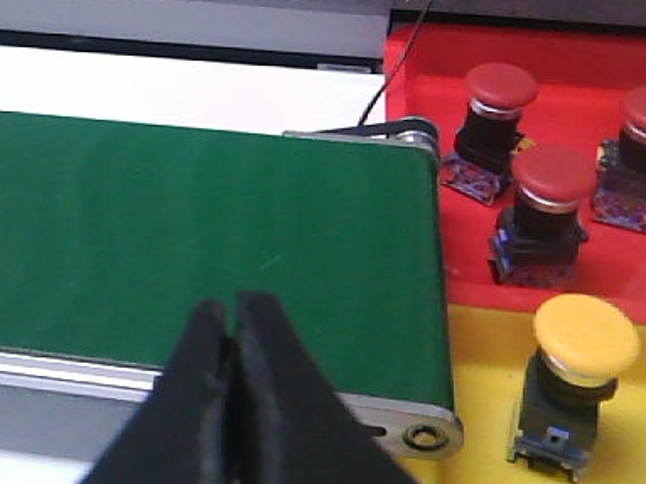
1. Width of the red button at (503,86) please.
1.4 in
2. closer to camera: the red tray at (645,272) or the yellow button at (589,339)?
the yellow button
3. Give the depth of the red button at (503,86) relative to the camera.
17.5 in
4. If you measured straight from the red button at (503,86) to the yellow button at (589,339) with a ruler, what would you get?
6.6 in
